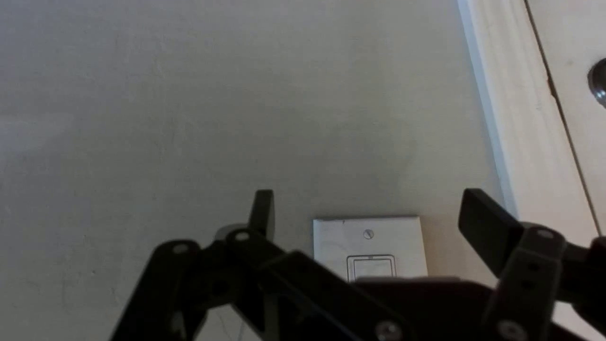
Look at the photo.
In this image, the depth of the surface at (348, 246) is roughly 253mm.
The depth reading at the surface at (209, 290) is 113mm.
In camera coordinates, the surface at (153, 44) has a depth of 318mm.
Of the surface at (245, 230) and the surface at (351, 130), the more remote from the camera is the surface at (351, 130).
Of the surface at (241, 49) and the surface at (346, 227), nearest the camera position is the surface at (346, 227).
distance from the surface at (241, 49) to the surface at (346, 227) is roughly 185mm
